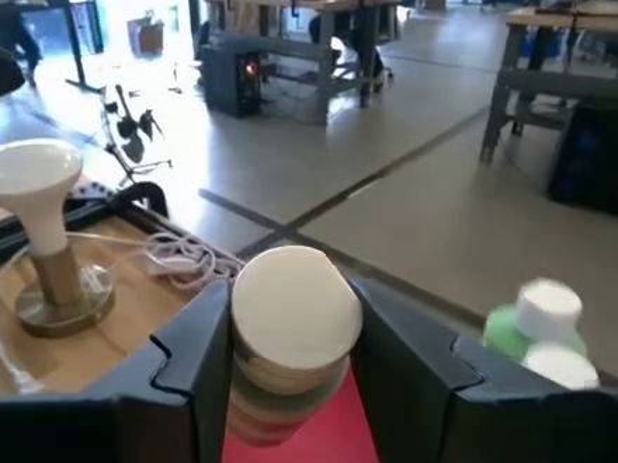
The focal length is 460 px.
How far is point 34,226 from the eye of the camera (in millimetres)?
385

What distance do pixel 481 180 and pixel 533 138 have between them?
820 mm

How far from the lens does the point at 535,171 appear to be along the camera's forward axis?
9.227 ft

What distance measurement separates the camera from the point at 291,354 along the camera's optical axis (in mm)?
84

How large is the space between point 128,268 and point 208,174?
226.9 cm

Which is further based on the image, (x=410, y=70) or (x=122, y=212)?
(x=410, y=70)

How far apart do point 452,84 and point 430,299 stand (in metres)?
3.091

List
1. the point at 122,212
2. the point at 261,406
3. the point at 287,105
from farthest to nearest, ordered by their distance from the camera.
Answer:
the point at 287,105
the point at 122,212
the point at 261,406

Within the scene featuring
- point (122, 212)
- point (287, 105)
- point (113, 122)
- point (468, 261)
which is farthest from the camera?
point (287, 105)

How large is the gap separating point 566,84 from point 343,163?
3.956 ft

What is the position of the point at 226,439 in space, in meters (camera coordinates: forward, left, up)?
(0.346, 0.063, -0.159)

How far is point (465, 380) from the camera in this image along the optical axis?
6.6cm

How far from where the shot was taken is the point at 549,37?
272.3 centimetres

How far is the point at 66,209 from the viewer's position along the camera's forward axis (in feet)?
1.964

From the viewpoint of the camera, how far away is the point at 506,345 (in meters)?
0.260

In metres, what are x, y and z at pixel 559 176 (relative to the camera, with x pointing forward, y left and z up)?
(2.445, -1.251, 0.280)

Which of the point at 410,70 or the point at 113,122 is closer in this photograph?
the point at 113,122

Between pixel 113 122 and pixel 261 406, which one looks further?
pixel 113 122

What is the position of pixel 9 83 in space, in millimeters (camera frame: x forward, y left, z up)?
(162, 115, 57)

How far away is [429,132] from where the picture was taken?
332.8cm

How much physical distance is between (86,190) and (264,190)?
1.948m

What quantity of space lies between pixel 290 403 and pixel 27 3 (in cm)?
450.6

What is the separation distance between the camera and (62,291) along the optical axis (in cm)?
42.9
